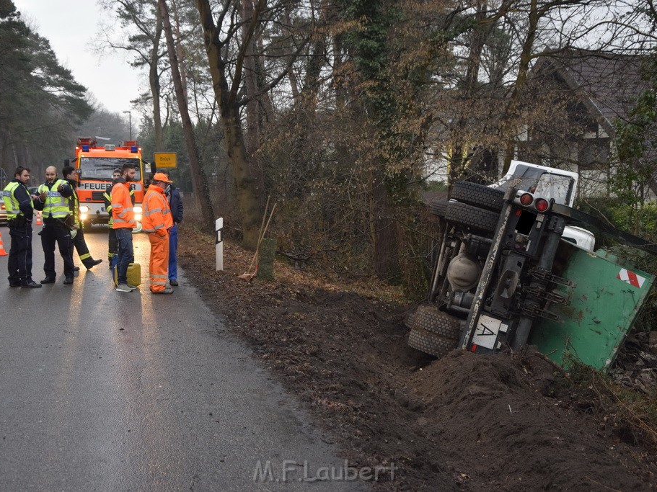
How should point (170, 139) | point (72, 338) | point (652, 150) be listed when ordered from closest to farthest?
point (72, 338) → point (652, 150) → point (170, 139)

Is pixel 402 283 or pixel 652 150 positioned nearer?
pixel 652 150

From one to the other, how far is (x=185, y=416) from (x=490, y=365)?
2638 mm

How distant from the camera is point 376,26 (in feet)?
52.8

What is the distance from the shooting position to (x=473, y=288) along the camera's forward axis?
7672mm

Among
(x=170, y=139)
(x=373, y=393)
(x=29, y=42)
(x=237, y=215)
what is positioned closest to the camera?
(x=373, y=393)

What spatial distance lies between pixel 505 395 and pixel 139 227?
57.2 feet

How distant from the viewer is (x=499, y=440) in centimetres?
503

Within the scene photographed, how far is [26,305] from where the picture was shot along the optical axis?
999 cm

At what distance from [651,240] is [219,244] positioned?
25.1ft

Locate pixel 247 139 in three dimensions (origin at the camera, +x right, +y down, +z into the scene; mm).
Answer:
(-2551, -3371, 22004)

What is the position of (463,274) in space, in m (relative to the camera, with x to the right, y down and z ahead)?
(1.47, 0.31, 7.61)

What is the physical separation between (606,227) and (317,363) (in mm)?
3402

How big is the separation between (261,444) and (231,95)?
14370 mm

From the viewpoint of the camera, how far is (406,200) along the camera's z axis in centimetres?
1516

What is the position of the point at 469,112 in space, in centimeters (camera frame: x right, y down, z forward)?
(290, -274, 1431)

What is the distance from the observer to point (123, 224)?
37.2 feet

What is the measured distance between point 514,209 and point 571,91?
9403 millimetres

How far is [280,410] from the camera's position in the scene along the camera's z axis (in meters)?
5.66

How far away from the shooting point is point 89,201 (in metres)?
21.9

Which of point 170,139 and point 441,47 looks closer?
point 441,47

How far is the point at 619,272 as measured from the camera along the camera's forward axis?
6783 millimetres

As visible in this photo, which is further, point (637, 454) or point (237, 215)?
point (237, 215)
